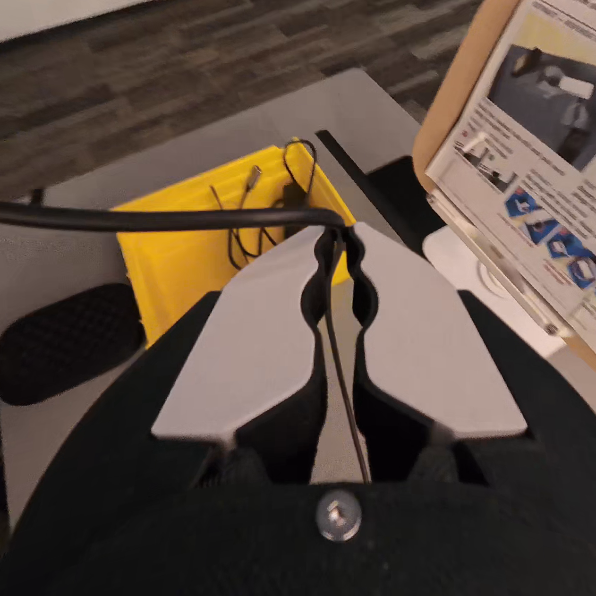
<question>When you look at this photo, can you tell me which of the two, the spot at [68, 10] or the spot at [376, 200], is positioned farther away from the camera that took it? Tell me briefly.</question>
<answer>the spot at [68, 10]</answer>
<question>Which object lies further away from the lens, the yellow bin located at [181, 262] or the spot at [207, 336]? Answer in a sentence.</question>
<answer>The yellow bin located at [181, 262] is deeper.</answer>
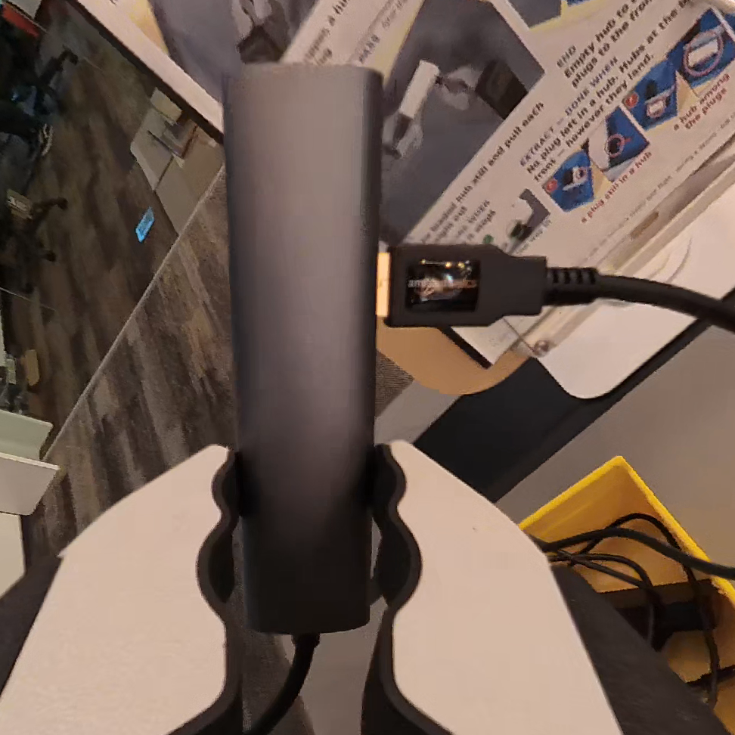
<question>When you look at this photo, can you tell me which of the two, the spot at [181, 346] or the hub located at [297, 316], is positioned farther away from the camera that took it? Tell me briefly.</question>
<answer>the spot at [181, 346]</answer>
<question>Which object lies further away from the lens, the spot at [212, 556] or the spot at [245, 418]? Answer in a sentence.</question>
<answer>The spot at [245, 418] is deeper.</answer>
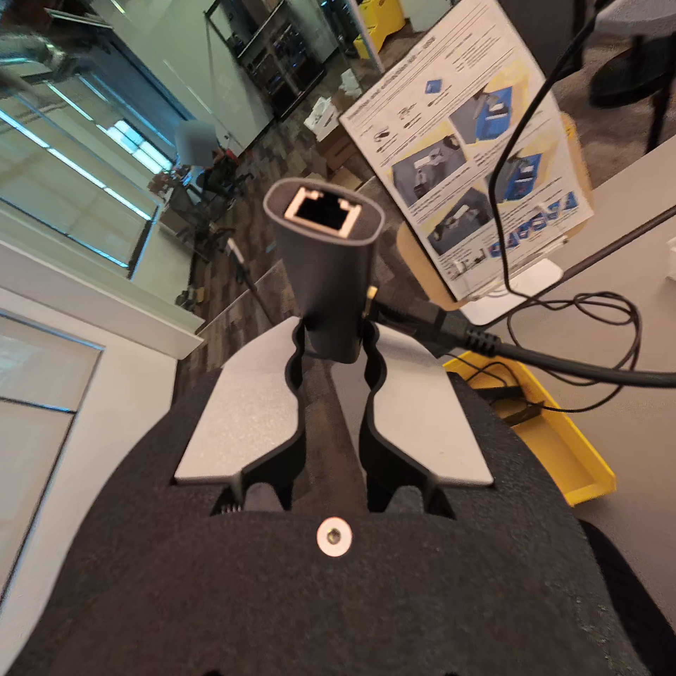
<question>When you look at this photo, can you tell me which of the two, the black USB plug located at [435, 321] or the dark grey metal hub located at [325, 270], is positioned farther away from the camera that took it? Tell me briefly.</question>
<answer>the black USB plug</answer>
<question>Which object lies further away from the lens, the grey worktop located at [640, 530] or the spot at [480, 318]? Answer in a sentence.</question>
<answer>The spot at [480, 318] is deeper.</answer>
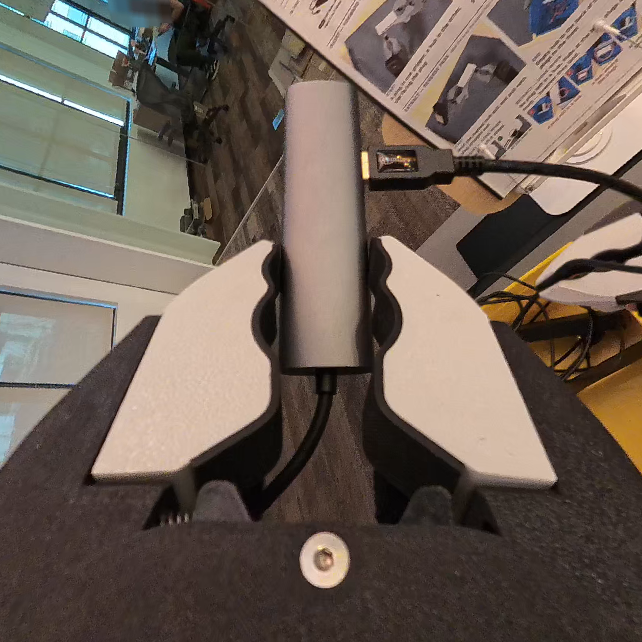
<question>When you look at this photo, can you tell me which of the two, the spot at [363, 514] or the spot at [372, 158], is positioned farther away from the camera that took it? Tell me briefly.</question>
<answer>the spot at [363, 514]</answer>
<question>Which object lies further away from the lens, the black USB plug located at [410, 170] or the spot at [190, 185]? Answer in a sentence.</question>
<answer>The spot at [190, 185] is deeper.</answer>
